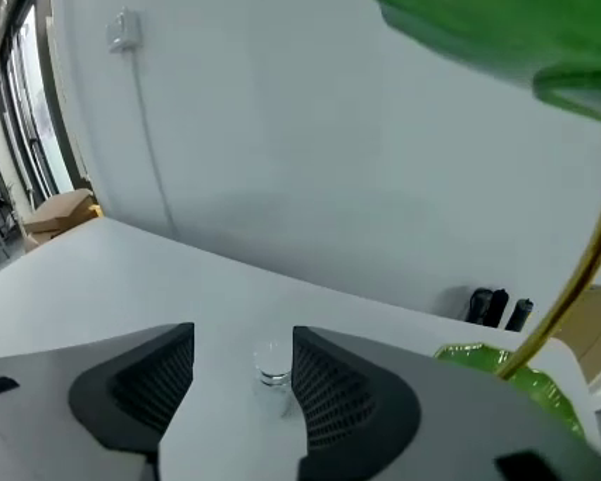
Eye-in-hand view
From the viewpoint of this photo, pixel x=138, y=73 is 11.9 inches away.
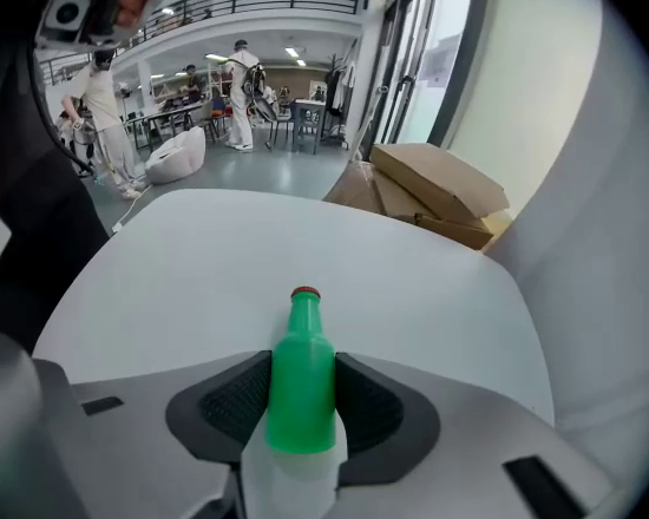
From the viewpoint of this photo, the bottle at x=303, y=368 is 3.6 inches away.
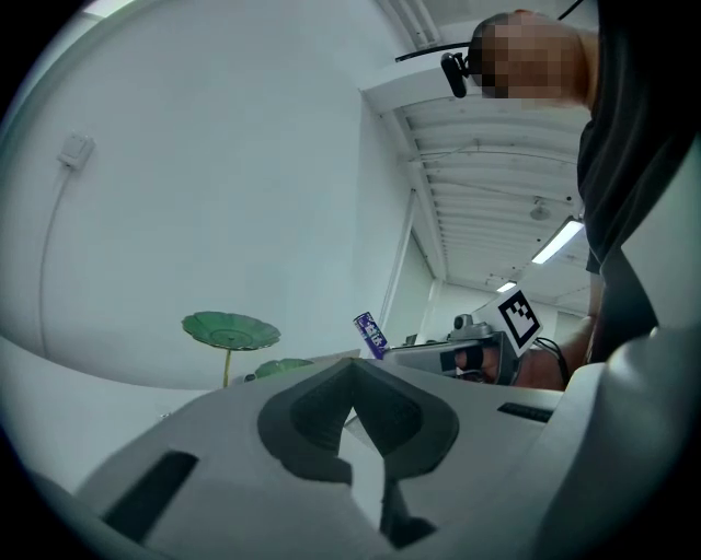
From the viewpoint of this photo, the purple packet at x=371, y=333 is 7.2 inches away.
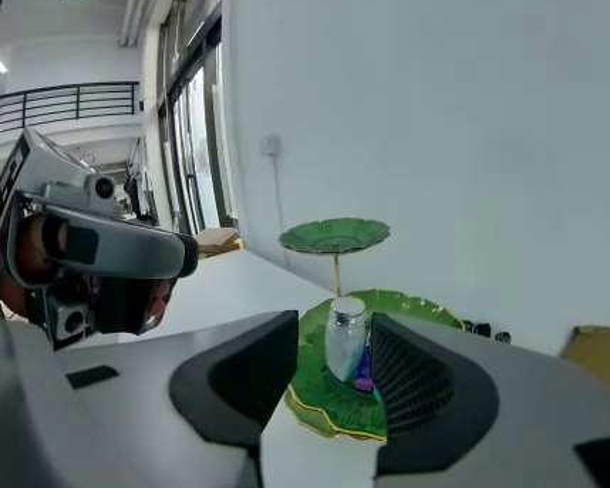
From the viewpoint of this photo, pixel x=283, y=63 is 25.8 inches away.
